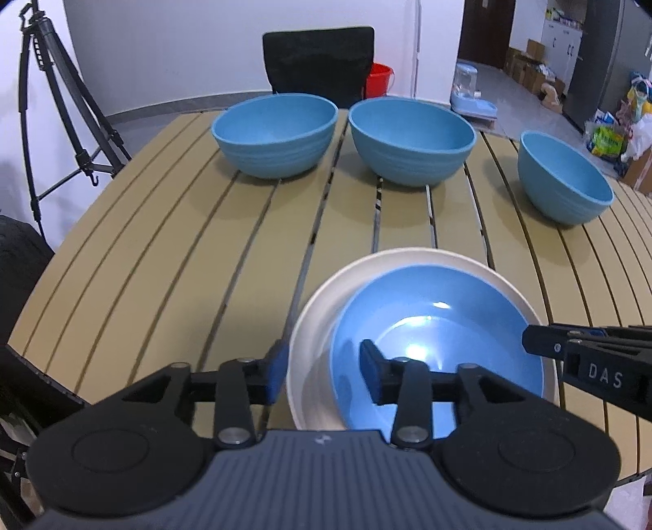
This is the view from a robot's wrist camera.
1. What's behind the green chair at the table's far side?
The chair is black, not green; a red container is behind it.
2. Identify the one closer to the camera: the spot @ column 440, row 350 or the point at column 472, row 373. Reply in plain English.
The point at column 472, row 373 is nearer.
3. Which is further into the scene, the point at column 95, row 255 or the point at column 171, row 305? Reply in plain English.
The point at column 95, row 255 is the more distant one.
4. Estimate the true distance between the spot @ column 440, row 350 and the point at column 171, row 305. Use m. Reply in plain English.
I'd say 0.223 m.
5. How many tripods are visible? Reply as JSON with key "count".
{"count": 1}
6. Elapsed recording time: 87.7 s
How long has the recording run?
The recording has run for 87.7 s.
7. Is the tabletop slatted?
Yes, it is slatted.
